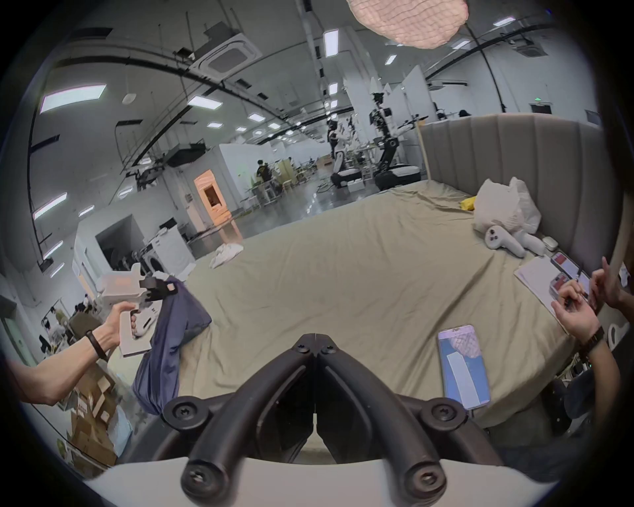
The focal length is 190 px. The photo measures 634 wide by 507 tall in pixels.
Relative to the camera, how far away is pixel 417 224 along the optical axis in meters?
0.644

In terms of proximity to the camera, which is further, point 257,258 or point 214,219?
point 214,219

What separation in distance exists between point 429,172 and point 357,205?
0.567m

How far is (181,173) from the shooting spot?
607.4 cm

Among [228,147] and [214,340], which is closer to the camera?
[214,340]

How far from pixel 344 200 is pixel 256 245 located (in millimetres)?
2482

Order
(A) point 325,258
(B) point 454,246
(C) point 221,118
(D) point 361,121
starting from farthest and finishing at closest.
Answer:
(C) point 221,118 → (D) point 361,121 → (A) point 325,258 → (B) point 454,246

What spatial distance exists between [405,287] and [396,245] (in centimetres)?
20.3

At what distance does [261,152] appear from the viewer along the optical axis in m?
6.717

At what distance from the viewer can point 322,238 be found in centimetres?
84.8

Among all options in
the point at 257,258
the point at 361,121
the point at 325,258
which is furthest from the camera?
the point at 361,121

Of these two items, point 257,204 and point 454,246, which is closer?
point 454,246

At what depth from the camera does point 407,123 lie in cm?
197.1

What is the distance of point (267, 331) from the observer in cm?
45.9

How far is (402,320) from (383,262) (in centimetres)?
22.4

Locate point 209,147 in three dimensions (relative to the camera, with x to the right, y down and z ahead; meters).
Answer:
(-4.356, -4.326, 5.984)

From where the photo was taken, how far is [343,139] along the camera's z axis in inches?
140.91

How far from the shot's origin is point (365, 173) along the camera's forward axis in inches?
157.75

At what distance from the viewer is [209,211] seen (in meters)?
6.831

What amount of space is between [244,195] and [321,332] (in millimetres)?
7278

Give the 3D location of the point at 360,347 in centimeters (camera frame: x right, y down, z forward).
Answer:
(8.6, 18.6, 33.5)

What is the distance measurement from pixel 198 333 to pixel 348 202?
9.521 ft

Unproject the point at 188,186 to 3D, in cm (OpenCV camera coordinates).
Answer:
(-547.3, -286.4, 640.6)
